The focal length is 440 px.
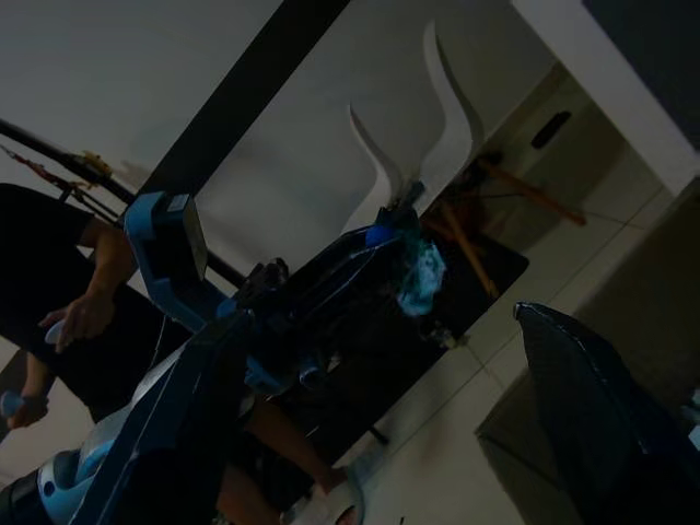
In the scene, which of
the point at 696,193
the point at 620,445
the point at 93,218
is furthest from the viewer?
the point at 93,218

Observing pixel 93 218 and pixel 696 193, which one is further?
pixel 93 218

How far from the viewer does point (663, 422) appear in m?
0.068

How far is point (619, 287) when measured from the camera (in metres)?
0.333

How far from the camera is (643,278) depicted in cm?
33.6

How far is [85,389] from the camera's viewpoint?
1138mm

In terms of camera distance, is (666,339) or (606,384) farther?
(666,339)

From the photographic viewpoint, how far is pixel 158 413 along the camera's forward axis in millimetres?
72

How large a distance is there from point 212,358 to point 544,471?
33.2 cm

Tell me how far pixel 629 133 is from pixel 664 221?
24.72 inches

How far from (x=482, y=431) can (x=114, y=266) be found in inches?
38.36

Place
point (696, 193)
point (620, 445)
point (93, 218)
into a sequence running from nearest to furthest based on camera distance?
point (620, 445) → point (696, 193) → point (93, 218)

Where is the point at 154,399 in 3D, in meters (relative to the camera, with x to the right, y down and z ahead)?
(-0.033, 0.024, 0.076)

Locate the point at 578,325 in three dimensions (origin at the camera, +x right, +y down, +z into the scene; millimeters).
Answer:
(48, 14, 93)

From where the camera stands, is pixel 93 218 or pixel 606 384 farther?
pixel 93 218

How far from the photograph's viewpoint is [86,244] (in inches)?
42.36

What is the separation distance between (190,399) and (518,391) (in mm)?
299

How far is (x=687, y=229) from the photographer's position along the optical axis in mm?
337

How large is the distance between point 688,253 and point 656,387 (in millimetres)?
107

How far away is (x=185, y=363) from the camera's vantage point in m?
0.084

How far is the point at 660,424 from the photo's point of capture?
2.66 inches

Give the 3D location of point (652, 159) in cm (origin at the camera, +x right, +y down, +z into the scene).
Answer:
(58.5, -18.9, 85.3)

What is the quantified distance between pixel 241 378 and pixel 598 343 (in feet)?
0.246
